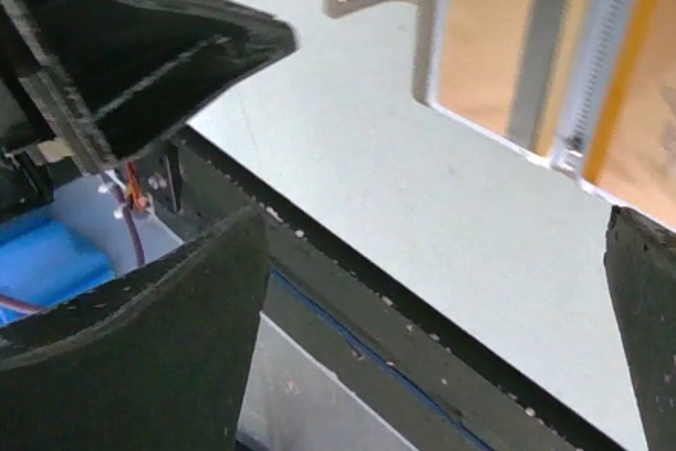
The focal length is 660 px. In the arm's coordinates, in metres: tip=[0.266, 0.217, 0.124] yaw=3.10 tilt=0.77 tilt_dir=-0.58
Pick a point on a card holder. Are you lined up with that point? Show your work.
Card holder: pixel (673, 66)
Where the gripper would land if it went straight down: (627, 80)
Gap right in the image ≈ 0.014 m
Gap up in the image ≈ 0.009 m
Image right, in the arm's axes = (cos(yaw), sin(yaw)) = (cos(3.10), sin(3.10)) = (-0.999, 0.042)
Image up, in the arm's axes = (-sin(yaw), cos(yaw)) = (-0.042, -0.999)
Move = gap right × image right + gap up × image up = 0.014 × (-0.999, 0.042) + 0.009 × (-0.042, -0.999) = (-0.014, -0.008) m
Target = tip + move = (0.266, 0.217) + (-0.014, -0.008) = (0.252, 0.209) m
Length of the move = √((-0.014)² + (-0.008)²) = 0.016 m
Lined up (within 0.02 m)? 0.016 < 0.02, so yes
